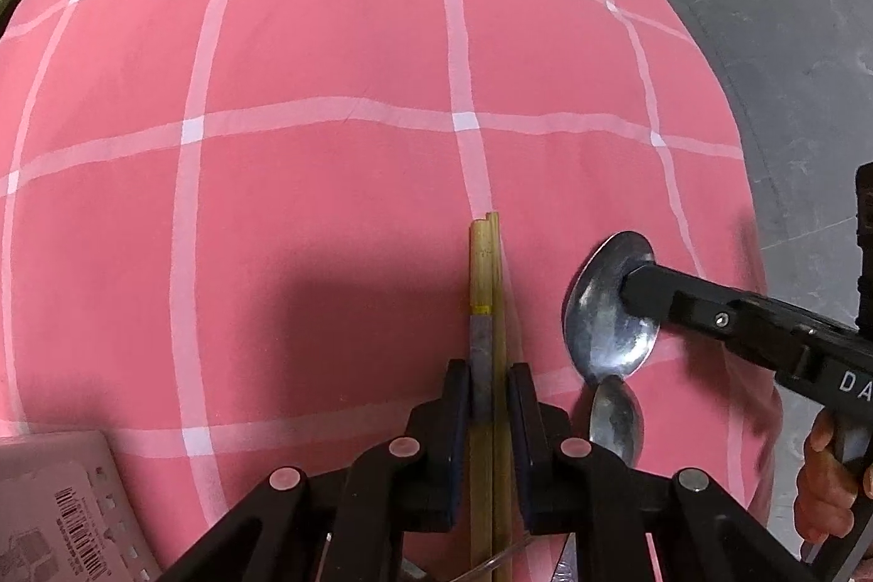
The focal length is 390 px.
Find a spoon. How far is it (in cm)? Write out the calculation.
Pixel: (610, 315)
Endpoints: (604, 241), (614, 375)
Apparent size = √((614 − 604)² + (375 − 241)²) = 134 px
Real size ≈ 4.9 cm
Distance = focal length × real size ÷ apparent size = 390 × 4.9 ÷ 134 = 14.3 cm
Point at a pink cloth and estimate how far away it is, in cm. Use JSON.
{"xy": [304, 58], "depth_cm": 11.1}
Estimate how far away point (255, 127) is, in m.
0.103
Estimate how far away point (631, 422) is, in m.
0.122
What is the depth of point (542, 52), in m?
0.154
